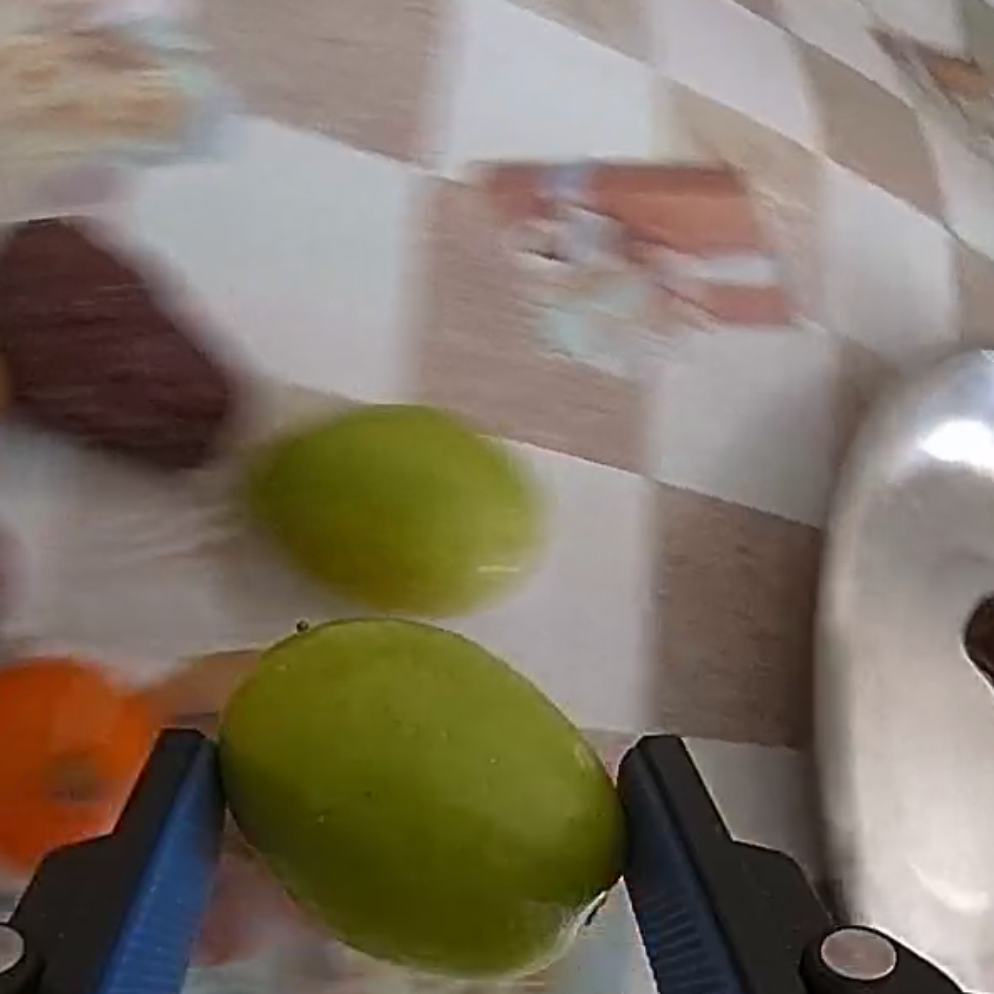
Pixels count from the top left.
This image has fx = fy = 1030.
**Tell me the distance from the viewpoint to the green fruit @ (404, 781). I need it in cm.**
10.1 cm

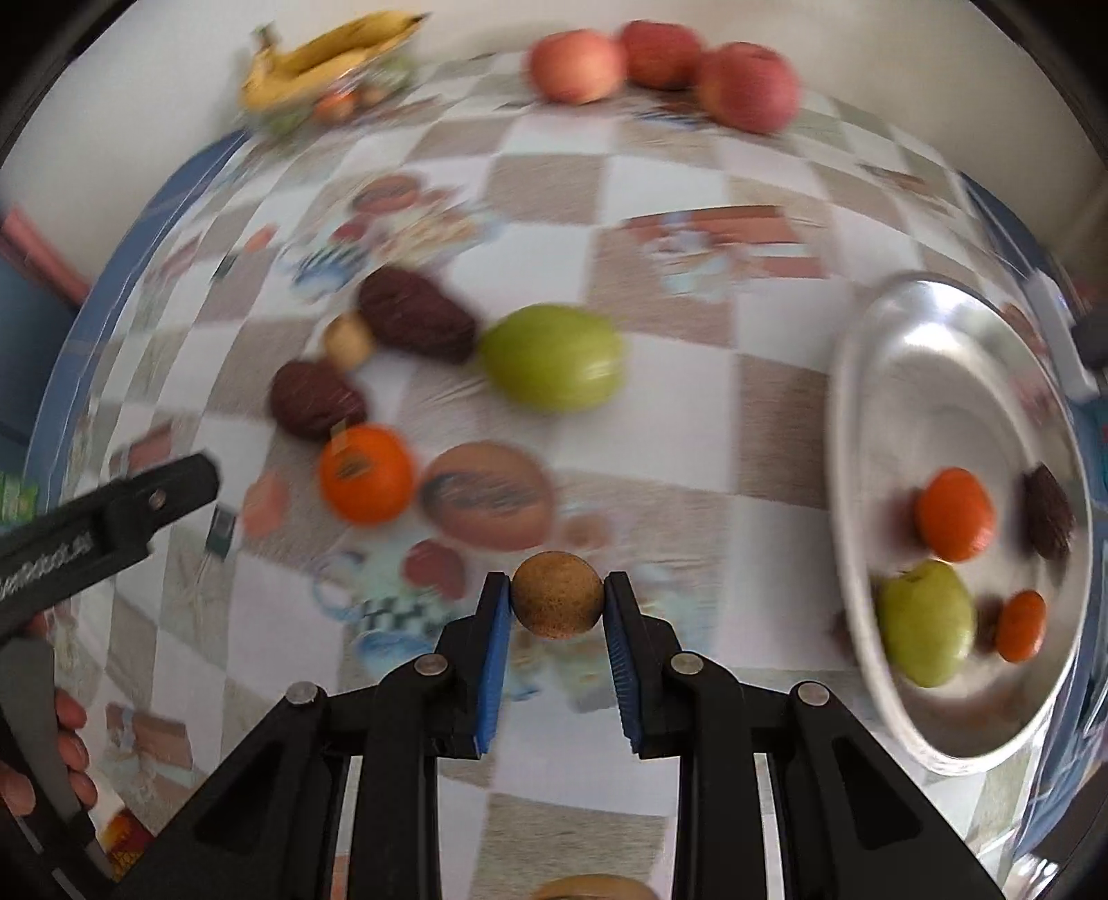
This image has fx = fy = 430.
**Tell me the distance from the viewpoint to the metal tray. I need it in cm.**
14.7 cm

